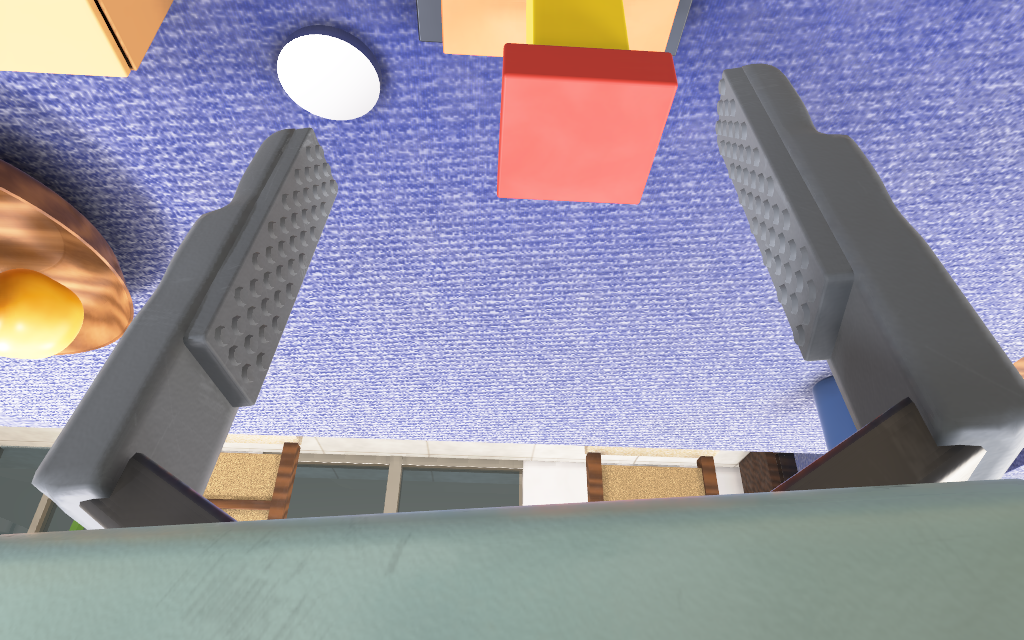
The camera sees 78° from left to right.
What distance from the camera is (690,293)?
90.4 cm

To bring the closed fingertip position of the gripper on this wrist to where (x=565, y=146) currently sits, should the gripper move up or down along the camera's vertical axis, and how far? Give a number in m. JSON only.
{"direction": "up", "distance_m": 0.049}

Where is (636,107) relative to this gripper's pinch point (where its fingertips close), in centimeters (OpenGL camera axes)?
(5.8, 6.1, -16.6)

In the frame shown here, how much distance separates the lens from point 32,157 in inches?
27.52

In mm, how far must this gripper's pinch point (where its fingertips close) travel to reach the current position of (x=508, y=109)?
179

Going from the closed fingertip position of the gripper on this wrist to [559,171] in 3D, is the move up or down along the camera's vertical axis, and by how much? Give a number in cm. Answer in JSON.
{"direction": "up", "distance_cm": 4.0}

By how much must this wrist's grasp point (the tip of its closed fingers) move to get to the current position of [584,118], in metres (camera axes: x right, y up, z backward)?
(0.034, 0.058, -0.172)

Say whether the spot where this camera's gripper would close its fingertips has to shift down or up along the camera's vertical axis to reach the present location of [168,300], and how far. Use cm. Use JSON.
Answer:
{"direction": "down", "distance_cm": 3.5}

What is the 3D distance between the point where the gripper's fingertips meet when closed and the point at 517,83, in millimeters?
170

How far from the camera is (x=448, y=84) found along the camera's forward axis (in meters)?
0.611

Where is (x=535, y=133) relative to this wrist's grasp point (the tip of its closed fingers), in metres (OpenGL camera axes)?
(0.011, 0.053, -0.180)

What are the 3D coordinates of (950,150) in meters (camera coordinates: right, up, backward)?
(0.468, 0.181, -0.672)

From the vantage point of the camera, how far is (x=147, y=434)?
3.10 inches

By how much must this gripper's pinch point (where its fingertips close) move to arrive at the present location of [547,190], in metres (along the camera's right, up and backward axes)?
(0.019, 0.032, -0.213)

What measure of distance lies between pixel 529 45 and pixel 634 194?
9.8cm

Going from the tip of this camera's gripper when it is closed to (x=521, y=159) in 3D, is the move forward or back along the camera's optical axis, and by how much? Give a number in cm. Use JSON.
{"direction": "forward", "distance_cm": 19.5}

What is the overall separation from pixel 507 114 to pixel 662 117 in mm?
74

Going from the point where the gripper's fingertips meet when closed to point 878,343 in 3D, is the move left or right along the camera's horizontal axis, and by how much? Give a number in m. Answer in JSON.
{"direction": "right", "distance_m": 0.041}

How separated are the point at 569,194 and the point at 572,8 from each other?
99mm

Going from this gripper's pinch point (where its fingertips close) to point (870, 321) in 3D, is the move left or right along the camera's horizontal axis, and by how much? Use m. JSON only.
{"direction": "right", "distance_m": 0.041}
